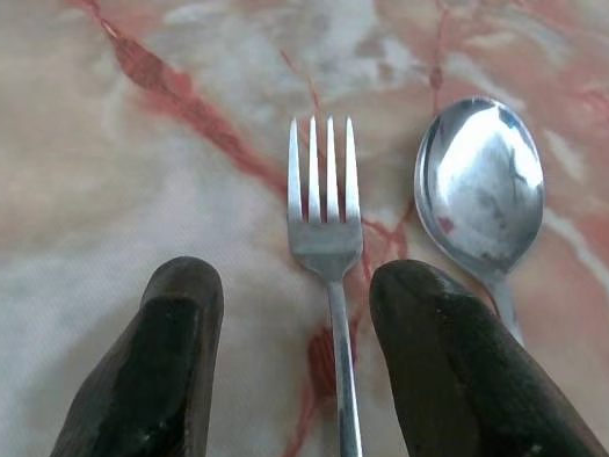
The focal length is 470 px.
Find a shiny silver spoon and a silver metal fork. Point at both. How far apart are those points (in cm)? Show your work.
Shiny silver spoon: at (479, 186), depth ≈ 14.2 cm
Silver metal fork: at (332, 290), depth ≈ 13.5 cm
Offset in the image plane ≈ 5.6 cm
Depth offset = 14.2 - 13.5 = 0.7 cm
Total distance = sqrt(offset in the image plane^2 + depth offset^2) = sqrt(5.6^2 + 0.7^2) = 5.6 cm
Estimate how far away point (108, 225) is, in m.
0.151
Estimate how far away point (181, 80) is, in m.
0.184
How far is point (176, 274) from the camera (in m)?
0.084
